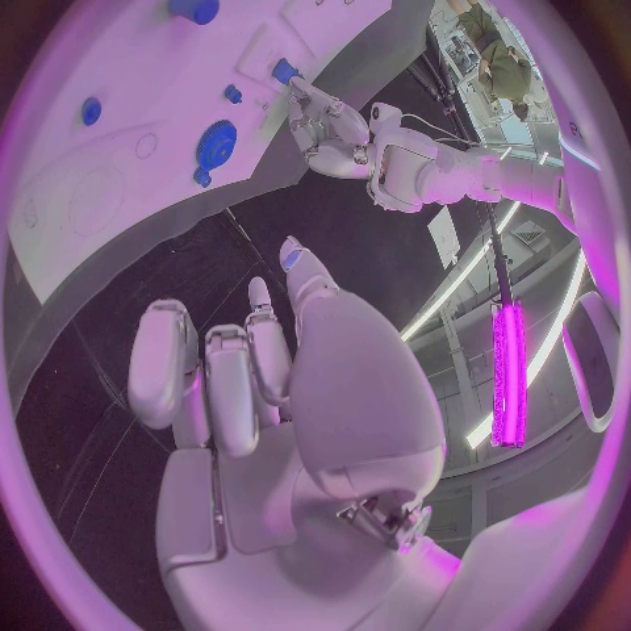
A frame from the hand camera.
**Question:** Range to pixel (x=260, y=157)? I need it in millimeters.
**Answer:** The camera is 309 millimetres from pixel (x=260, y=157).

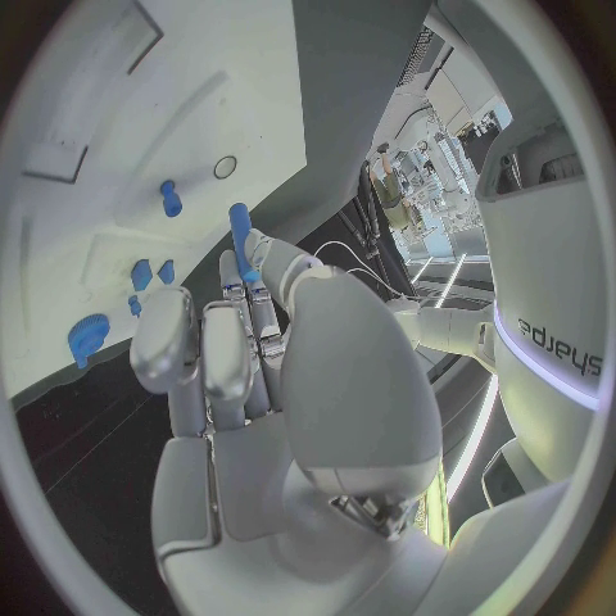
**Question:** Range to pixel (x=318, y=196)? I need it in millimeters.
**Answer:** The camera is 367 millimetres from pixel (x=318, y=196).

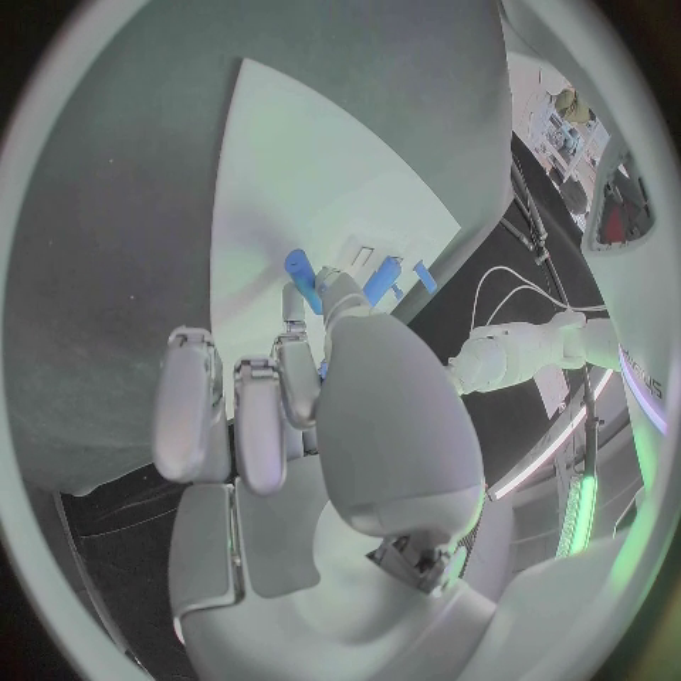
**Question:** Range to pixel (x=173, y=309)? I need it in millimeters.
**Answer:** The camera is 102 millimetres from pixel (x=173, y=309).

